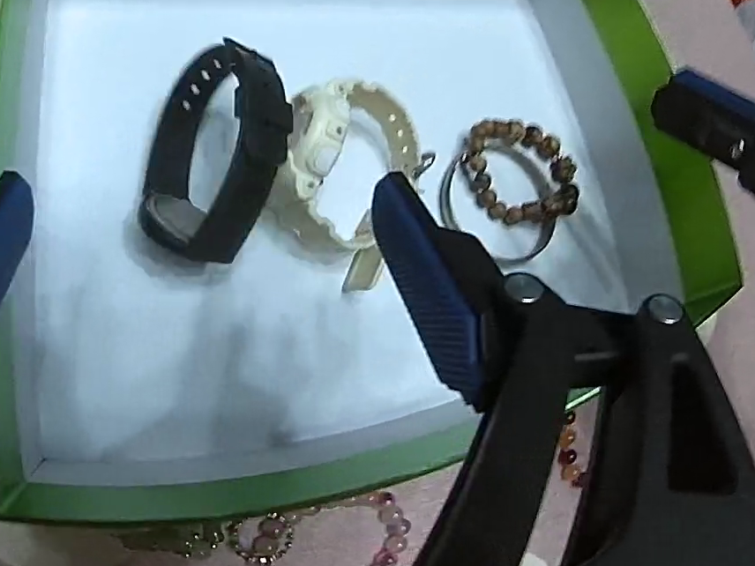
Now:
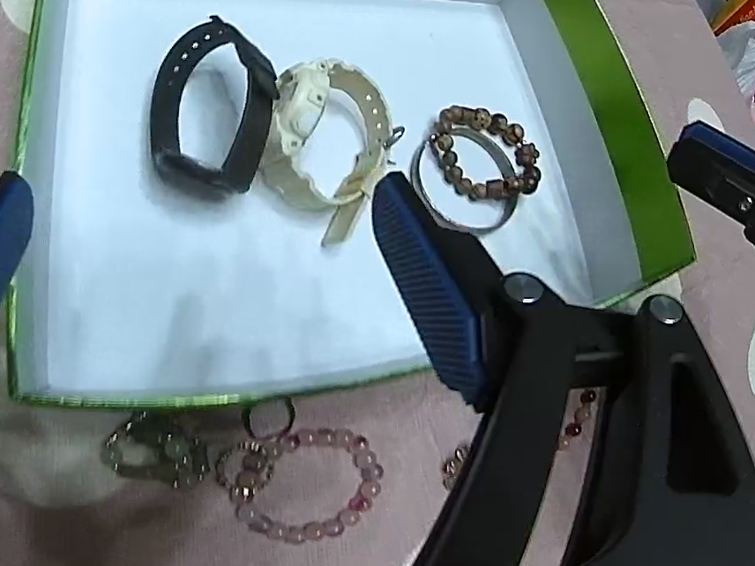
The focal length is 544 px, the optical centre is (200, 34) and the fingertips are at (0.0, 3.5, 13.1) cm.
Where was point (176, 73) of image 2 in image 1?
[186, 110]
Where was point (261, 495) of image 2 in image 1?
[280, 560]
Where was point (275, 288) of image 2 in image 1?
[291, 343]
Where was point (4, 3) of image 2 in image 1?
out of view
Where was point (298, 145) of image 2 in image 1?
[315, 185]
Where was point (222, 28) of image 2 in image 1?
[234, 52]
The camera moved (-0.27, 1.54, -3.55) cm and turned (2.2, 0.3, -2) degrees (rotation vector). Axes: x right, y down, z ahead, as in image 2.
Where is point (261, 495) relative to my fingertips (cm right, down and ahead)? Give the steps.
Same point in image 1: (280, 560)
Lens distortion: too large to triangulate
Depth: about 15.1 cm
Right of the camera: about 2.4 cm
Down from the camera: about 17.7 cm
Offset = (right, down, depth) - fingertips = (2.4, 17.7, 15.1) - (0.0, 3.5, 13.1) = (2.4, 14.2, 2.0) cm
Would the fingertips close on that exact spot? no
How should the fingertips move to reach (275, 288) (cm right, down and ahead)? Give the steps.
Same point in image 1: (291, 343)
Lens distortion: too large to triangulate
Depth: about 20.4 cm
Right of the camera: about 3.1 cm
Down from the camera: about 10.4 cm
Offset = (right, down, depth) - fingertips = (3.1, 10.4, 20.4) - (0.0, 3.5, 13.1) = (3.1, 6.9, 7.3) cm
Would the fingertips close on that exact spot? no
